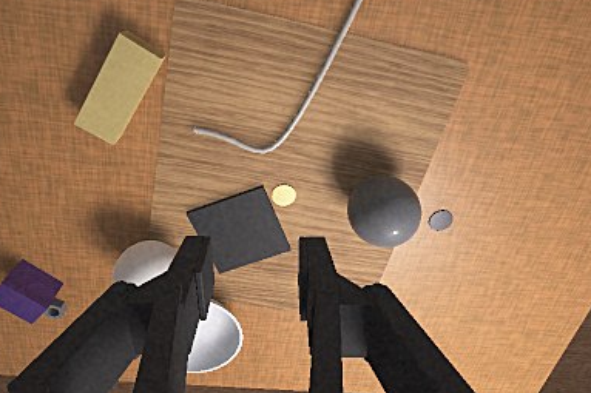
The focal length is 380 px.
> From the hand camera, give the block seen at [27, 292]'s vertical offset from the gripper centerline. Give it in millimetres. Digits only. Count up as positive.
-187
> Would you say the tile seen at [241, 228] is less than 300 millimeters from the gripper's fingertips? (yes/no)
Yes.
> Which way is the coin seen at [283, 194] from the fingertips, left or right, and how far? Give it in millimetres. Digits only. Count right as positive.
12
> Guess how far the coin seen at [283, 194] is from the lens. Give it in millimetres. Digits only.
383
> How much should the hand move in the plane at right angles to the fingers to point right at the ball seen at [142, 262]? Give it in millimetres. Digits only. Positive means right and up.
-116, -138
